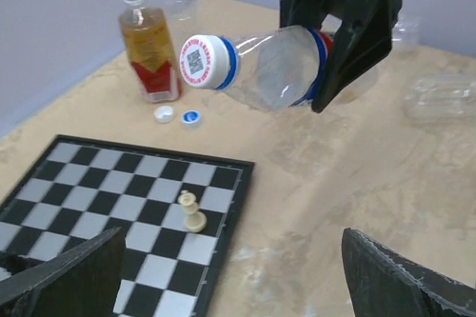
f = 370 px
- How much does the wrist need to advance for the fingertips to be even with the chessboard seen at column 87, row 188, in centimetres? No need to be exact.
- Roughly 24 cm ahead of the tips.
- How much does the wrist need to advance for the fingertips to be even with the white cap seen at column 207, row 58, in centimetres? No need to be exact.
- Roughly 10 cm ahead of the tips.
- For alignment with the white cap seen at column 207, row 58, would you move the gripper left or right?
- It's left for the white cap seen at column 207, row 58.
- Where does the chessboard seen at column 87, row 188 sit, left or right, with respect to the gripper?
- Easy: left.
